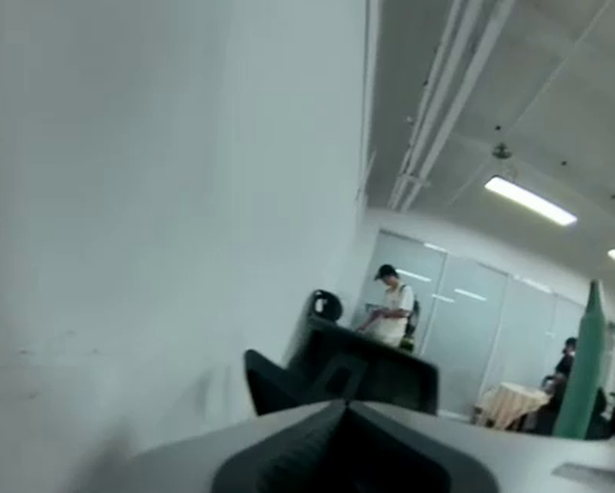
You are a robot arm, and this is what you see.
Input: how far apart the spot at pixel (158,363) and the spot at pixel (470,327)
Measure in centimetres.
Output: 354.2
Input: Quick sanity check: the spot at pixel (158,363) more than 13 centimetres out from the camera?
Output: yes
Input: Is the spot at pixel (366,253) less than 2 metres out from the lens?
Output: no
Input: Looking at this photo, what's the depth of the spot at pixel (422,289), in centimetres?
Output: 289.3
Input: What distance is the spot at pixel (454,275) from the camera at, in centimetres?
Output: 286.6
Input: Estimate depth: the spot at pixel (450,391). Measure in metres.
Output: 2.466
